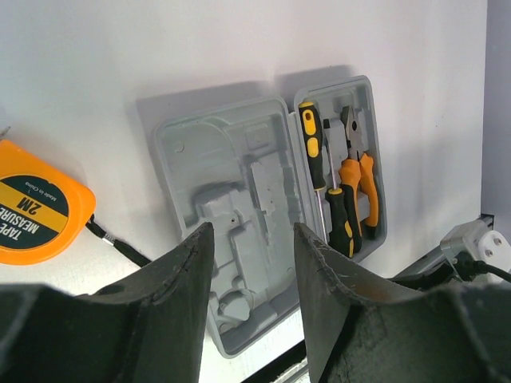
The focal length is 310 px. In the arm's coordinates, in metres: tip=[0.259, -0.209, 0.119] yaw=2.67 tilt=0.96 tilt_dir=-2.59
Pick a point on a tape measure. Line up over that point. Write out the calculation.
Tape measure: at (46, 207)
Spot straight below the gripper: (179, 209)
Gap right in the picture ≈ -0.078 m
Gap up in the picture ≈ 0.008 m
Picture right, in the arm's axes = (cos(yaw), sin(yaw)) = (cos(2.67), sin(2.67)) = (-0.891, 0.454)
Picture up, in the arm's axes = (-sin(yaw), cos(yaw)) = (-0.454, -0.891)
Move = gap right × picture right + gap up × picture up = -0.078 × (-0.891, 0.454) + 0.008 × (-0.454, -0.891) = (0.066, -0.043) m
Target = tip + move = (0.259, -0.209) + (0.066, -0.043) = (0.325, -0.252) m
Length of the move = √(0.066² + (-0.043)²) = 0.079 m
Already lined up (within 0.02 m)? 0.079 ≥ 0.02, so no
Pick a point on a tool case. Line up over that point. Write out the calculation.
Tool case: at (233, 171)
Spot straight below the gripper: (179, 209)
Gap right in the picture ≈ 0.057 m
Gap up in the picture ≈ 0.025 m
Picture right, in the arm's axes = (cos(yaw), sin(yaw)) = (cos(2.67), sin(2.67)) = (-0.891, 0.454)
Picture up, in the arm's axes = (-sin(yaw), cos(yaw)) = (-0.454, -0.891)
Move = gap right × picture right + gap up × picture up = 0.057 × (-0.891, 0.454) + 0.025 × (-0.454, -0.891) = (-0.062, 0.004) m
Target = tip + move = (0.259, -0.209) + (-0.062, 0.004) = (0.197, -0.205) m
Length of the move = √((-0.062)² + 0.004²) = 0.062 m
Already lined up (within 0.02 m)? 0.062 ≥ 0.02, so no
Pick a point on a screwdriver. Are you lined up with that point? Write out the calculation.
Screwdriver: at (309, 116)
Spot straight below the gripper: (179, 209)
Gap right in the picture ≈ 0.126 m
Gap up in the picture ≈ 0.074 m
Picture right, in the arm's axes = (cos(yaw), sin(yaw)) = (cos(2.67), sin(2.67)) = (-0.891, 0.454)
Picture up, in the arm's axes = (-sin(yaw), cos(yaw)) = (-0.454, -0.891)
Move = gap right × picture right + gap up × picture up = 0.126 × (-0.891, 0.454) + 0.074 × (-0.454, -0.891) = (-0.146, -0.009) m
Target = tip + move = (0.259, -0.209) + (-0.146, -0.009) = (0.113, -0.218) m
Length of the move = √((-0.146)² + (-0.009)²) = 0.146 m
Lined up (within 0.02 m)? 0.146 ≥ 0.02, so no
